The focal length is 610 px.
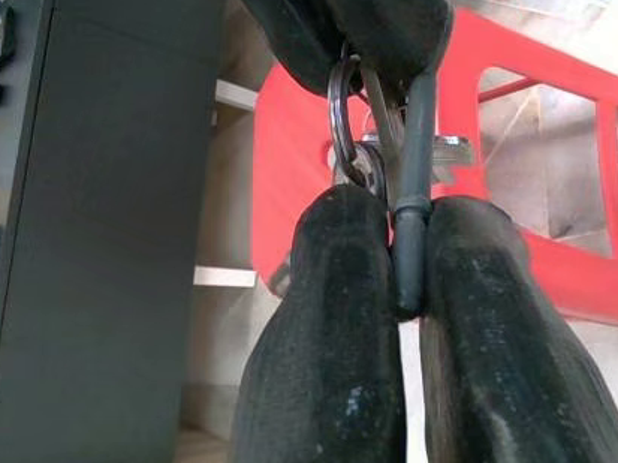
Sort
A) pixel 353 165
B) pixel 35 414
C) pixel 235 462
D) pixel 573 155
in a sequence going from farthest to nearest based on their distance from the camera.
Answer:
pixel 35 414, pixel 573 155, pixel 353 165, pixel 235 462

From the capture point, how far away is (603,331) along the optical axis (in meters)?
0.799

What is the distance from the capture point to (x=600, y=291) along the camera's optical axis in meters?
0.636

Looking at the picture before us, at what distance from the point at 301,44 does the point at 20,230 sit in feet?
3.173

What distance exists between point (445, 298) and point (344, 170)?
5.1 cm

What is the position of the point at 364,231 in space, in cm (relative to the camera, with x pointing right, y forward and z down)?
(0.7, 8.0, 0.0)

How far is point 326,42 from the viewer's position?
104mm

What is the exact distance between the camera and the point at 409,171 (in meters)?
0.100

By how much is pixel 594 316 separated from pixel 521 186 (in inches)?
11.63

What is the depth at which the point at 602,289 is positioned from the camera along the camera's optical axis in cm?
63.5

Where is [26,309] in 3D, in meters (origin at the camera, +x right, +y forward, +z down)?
(-0.432, 0.974, 0.118)

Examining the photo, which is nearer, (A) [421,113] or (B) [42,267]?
(A) [421,113]

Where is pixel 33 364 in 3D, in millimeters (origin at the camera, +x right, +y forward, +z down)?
(-422, 982, 203)

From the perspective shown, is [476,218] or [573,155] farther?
[573,155]

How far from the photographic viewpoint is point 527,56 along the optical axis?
610mm

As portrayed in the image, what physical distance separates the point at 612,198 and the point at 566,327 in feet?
2.327

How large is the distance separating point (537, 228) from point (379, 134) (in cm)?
84.3

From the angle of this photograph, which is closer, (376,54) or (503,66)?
(376,54)

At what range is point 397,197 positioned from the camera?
10.2cm

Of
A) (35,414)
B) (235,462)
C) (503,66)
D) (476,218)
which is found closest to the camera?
(235,462)

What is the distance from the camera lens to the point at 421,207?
9.3 centimetres

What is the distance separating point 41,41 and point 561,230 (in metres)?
0.855

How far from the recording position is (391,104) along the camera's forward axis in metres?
0.108
